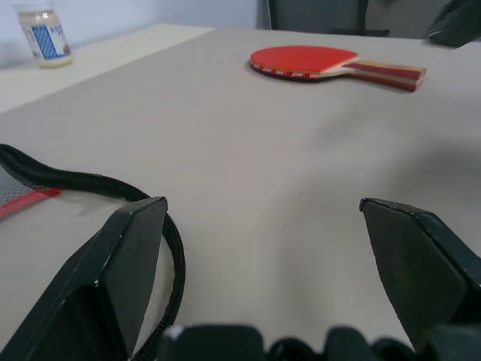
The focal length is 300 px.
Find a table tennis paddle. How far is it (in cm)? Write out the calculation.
Location: (331, 62)
Endpoints: (251, 57), (424, 75)
Apparent span = sqrt((424 - 251)**2 + (75 - 57)**2) = 174 px
True span ~ 24.0 cm
Distance = focal length * true span / apparent span = 300 * 24.0 / 174 = 41.4 cm
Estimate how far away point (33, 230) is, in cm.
20.3
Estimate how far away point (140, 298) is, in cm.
7.6
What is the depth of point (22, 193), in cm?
23.4
